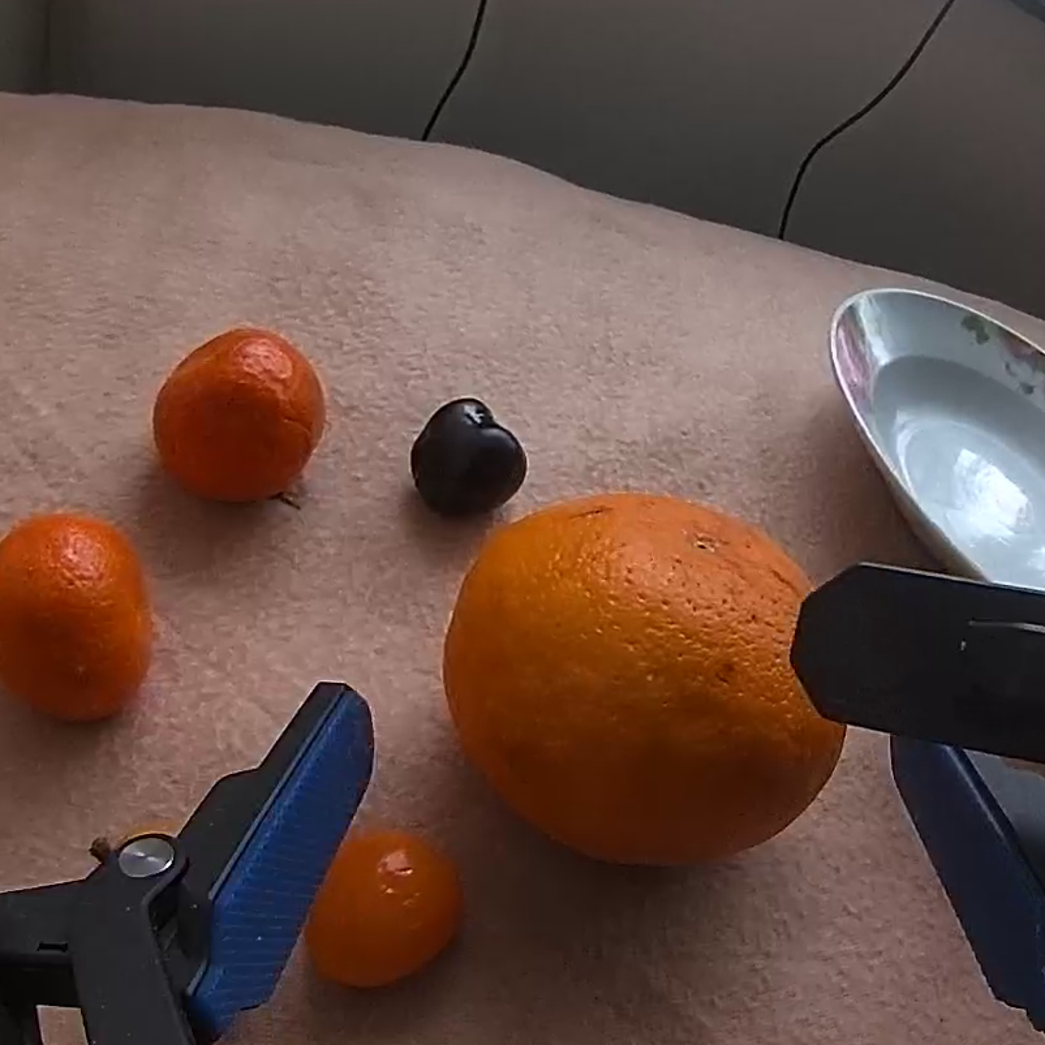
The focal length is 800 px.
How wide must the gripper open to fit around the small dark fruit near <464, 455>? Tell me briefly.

Looks like 2.5 cm.

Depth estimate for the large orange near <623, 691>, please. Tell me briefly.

It's about 10.9 cm away.

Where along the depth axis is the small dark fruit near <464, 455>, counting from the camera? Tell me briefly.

About 17.9 cm from the camera.

